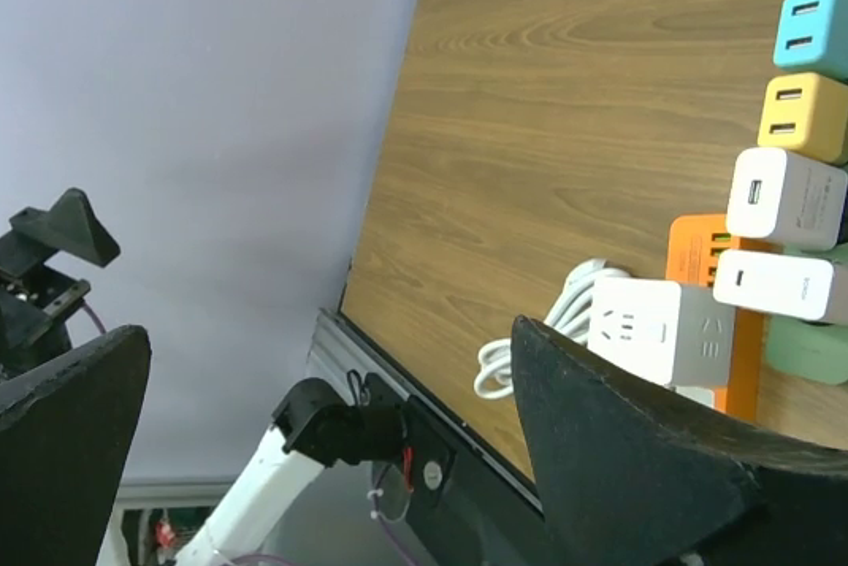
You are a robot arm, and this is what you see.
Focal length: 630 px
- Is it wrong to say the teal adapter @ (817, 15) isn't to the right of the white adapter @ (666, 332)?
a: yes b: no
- a: yes
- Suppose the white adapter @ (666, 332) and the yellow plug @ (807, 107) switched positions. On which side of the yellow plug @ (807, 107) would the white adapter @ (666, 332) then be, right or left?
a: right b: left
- a: right
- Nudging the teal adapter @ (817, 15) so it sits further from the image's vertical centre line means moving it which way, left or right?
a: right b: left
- a: right
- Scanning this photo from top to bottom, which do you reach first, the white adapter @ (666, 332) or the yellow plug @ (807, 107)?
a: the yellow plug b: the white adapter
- a: the yellow plug
